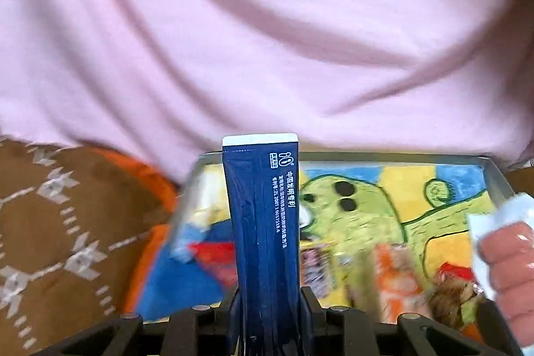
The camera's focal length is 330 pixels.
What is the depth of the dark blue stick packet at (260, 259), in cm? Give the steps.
Real span ≈ 2.2 cm
Opposite edges: (236, 261), (298, 258)
Span in the image = √((298 - 236)² + (261 - 258)²) = 62 px
Distance from the camera = focal length · real span / span in the image = 330 · 2.2 / 62 = 11.7 cm
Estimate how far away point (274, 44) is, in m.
0.31
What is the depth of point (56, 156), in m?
0.27
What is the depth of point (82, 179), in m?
0.26
